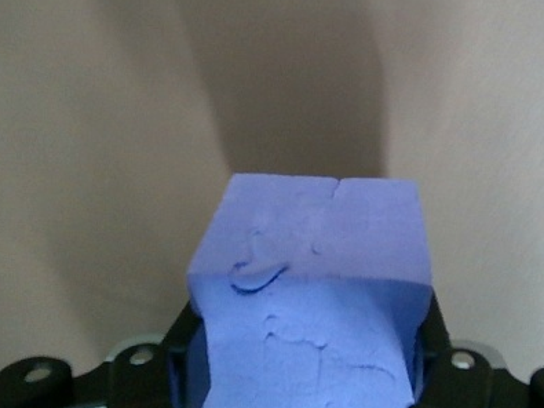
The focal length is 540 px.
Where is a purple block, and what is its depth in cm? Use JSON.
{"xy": [310, 274], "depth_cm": 12.8}
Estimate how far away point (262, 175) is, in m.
0.176
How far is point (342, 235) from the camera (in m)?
0.143
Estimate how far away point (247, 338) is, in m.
0.133
